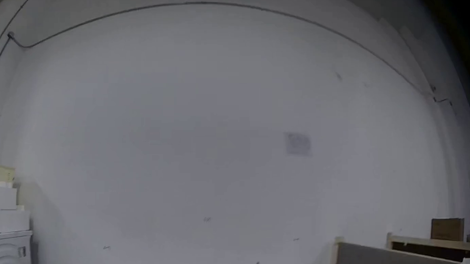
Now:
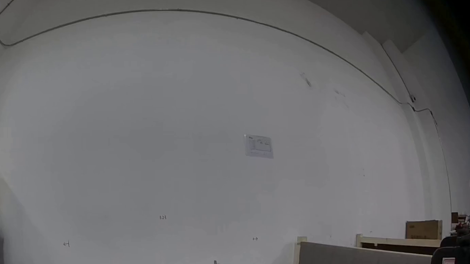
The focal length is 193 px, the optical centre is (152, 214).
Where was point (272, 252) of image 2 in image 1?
[311, 253]
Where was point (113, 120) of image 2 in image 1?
[149, 120]
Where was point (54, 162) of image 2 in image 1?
[90, 165]
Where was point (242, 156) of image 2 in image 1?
[283, 155]
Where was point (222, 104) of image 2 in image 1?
[259, 101]
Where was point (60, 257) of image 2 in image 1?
[99, 261]
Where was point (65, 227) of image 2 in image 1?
[105, 231]
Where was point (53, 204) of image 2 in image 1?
[91, 208]
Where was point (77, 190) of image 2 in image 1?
[117, 193]
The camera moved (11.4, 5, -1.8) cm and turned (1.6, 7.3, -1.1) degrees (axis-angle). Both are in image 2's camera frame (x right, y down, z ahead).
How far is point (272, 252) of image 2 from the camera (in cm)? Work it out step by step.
Match in image 1: (311, 253)
Lens distortion: too large to triangulate
Estimated depth ≈ 111.0 cm
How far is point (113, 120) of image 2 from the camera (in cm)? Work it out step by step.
Match in image 1: (149, 120)
Lens distortion: too large to triangulate
Estimated depth ≈ 122.1 cm
